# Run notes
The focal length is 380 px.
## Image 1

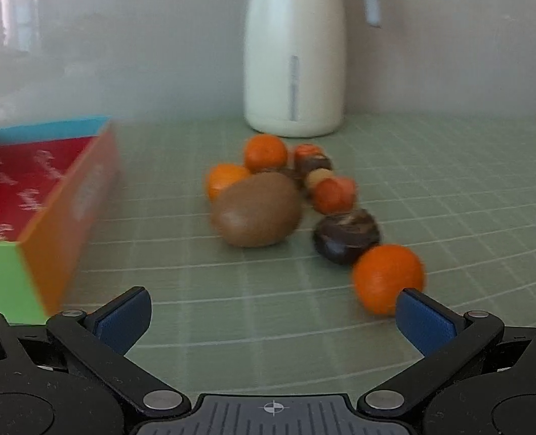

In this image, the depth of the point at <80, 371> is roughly 0.074 meters.
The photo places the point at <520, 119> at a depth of 0.598 meters.
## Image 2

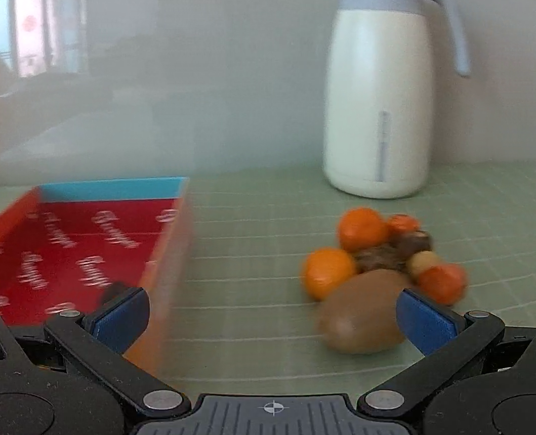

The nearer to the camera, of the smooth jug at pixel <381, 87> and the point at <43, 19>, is the smooth jug at pixel <381, 87>.
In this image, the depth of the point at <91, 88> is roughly 0.477 meters.
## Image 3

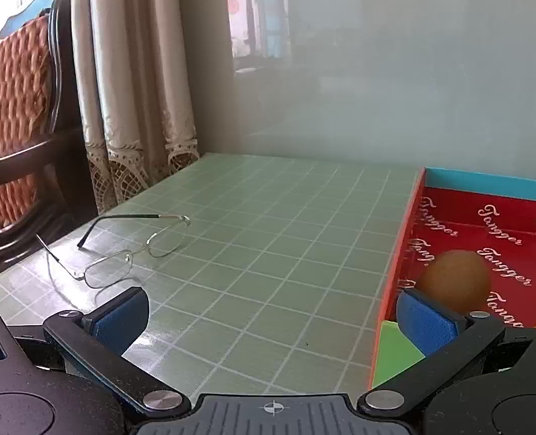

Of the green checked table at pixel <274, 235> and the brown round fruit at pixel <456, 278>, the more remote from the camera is the green checked table.
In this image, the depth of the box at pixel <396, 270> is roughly 0.207 meters.
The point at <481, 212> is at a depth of 0.336 meters.
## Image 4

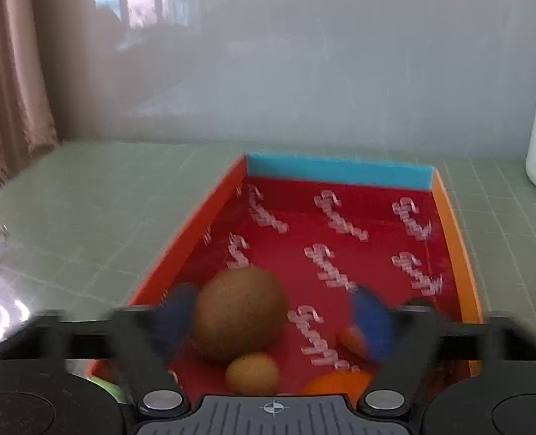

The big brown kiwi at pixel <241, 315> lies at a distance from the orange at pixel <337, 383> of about 0.061 meters.
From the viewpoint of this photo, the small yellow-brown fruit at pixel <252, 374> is 0.176 meters away.
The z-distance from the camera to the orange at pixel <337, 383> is 0.154 meters.
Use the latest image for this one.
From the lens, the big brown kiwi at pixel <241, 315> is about 0.191 meters away.
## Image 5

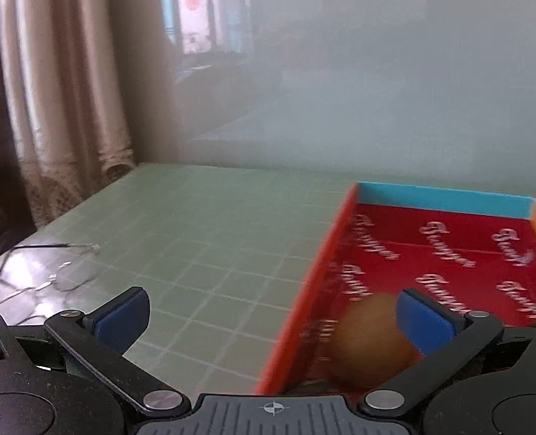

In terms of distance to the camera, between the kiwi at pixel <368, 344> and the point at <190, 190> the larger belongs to the point at <190, 190>.
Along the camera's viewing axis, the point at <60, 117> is 0.534 meters out.
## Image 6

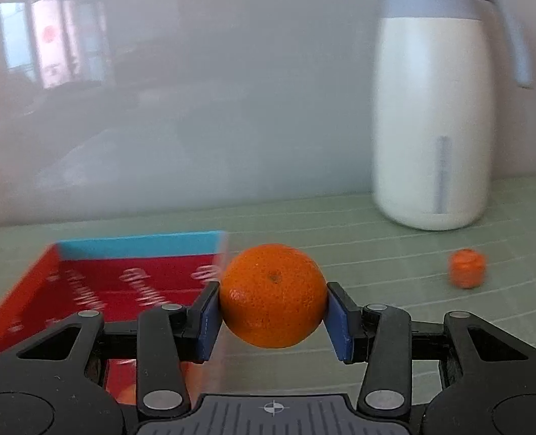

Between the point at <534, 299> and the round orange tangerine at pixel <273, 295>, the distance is 0.250 meters.
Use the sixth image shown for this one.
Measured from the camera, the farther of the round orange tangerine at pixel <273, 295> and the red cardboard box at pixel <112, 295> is the red cardboard box.
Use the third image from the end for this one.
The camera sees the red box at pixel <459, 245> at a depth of 0.200 meters.
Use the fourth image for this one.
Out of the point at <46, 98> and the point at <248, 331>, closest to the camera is the point at <248, 331>.
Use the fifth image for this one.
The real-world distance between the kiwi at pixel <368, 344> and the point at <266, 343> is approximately 0.079 meters.
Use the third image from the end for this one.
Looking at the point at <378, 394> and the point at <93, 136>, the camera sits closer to the point at <378, 394>.
